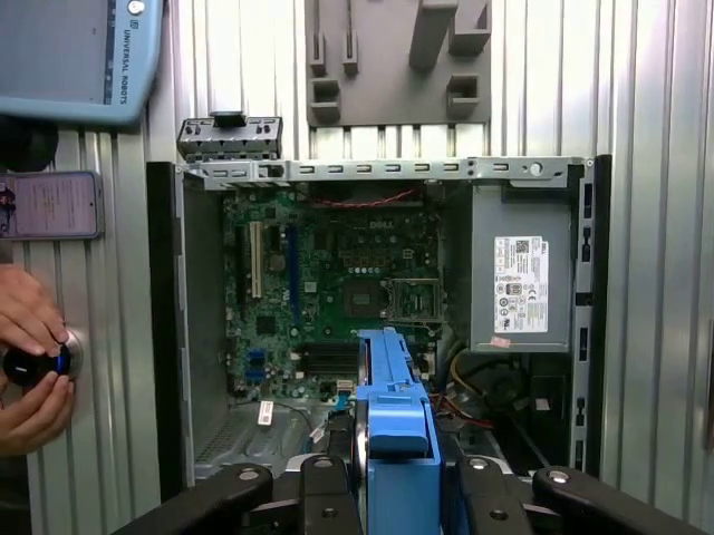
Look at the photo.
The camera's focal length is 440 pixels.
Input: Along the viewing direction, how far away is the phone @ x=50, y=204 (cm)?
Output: 51.8 cm
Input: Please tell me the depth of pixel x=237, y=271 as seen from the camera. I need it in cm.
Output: 50.1 cm
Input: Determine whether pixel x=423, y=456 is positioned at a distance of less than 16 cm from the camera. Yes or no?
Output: yes
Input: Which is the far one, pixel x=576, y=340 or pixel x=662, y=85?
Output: pixel x=662, y=85
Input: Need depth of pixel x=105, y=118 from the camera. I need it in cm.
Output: 48.3 cm
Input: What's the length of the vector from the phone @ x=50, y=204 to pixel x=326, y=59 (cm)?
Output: 36.6 cm
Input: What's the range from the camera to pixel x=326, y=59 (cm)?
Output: 49.2 cm
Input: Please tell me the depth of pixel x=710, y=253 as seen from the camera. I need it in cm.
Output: 49.6 cm
